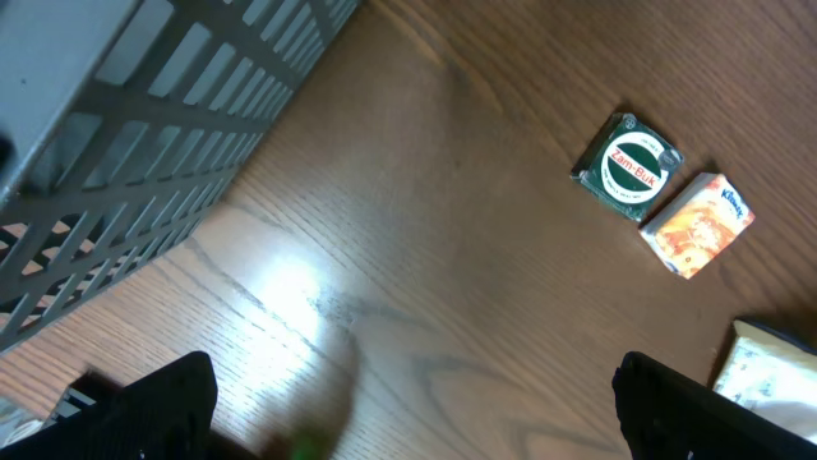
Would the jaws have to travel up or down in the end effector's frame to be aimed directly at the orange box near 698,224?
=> down
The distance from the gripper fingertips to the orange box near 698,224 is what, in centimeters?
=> 33.2
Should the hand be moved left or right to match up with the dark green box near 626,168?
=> right
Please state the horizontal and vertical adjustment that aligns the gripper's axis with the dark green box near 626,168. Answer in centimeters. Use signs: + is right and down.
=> 17.0, 2.7
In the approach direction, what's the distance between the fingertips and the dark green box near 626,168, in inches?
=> 9.7
